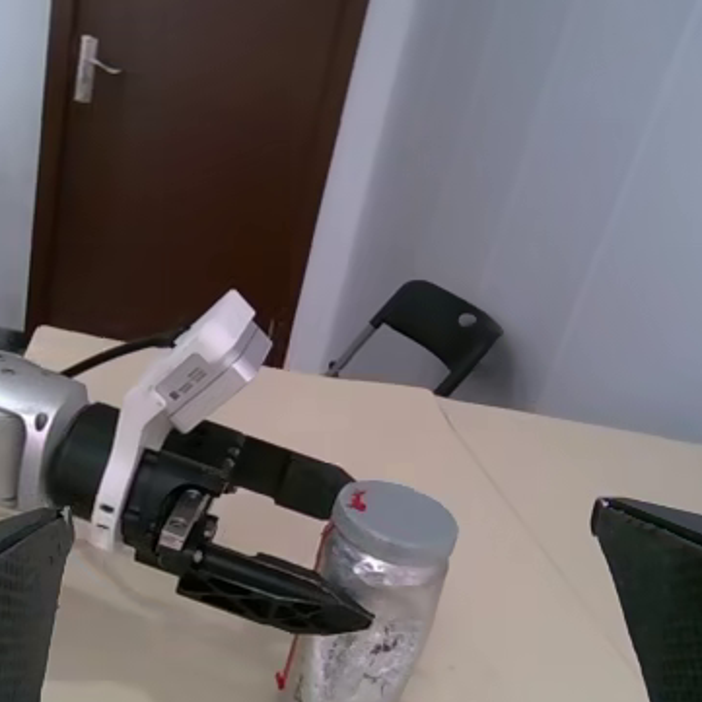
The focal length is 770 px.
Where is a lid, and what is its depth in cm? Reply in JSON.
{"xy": [399, 526], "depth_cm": 29.3}
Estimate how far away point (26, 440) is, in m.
0.291
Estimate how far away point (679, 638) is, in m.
0.083
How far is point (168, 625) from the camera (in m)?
0.375
